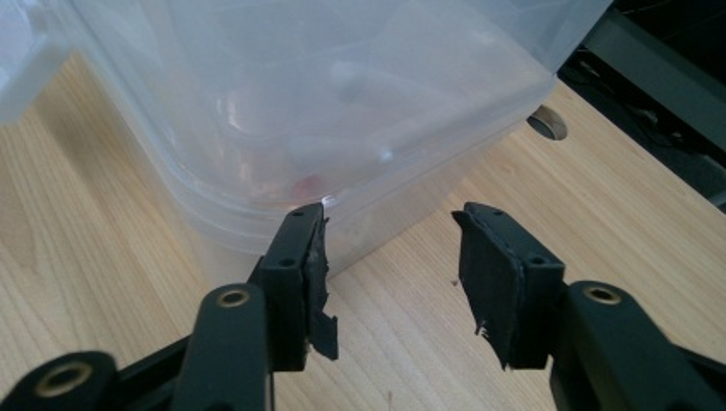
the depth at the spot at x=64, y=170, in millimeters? 205 mm
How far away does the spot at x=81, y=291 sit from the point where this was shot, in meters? 0.176 m
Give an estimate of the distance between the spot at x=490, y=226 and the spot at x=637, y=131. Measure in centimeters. 198.6 cm
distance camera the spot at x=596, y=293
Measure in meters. 0.068 m
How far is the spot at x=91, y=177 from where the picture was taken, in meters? 0.207 m
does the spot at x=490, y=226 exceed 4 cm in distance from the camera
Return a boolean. true
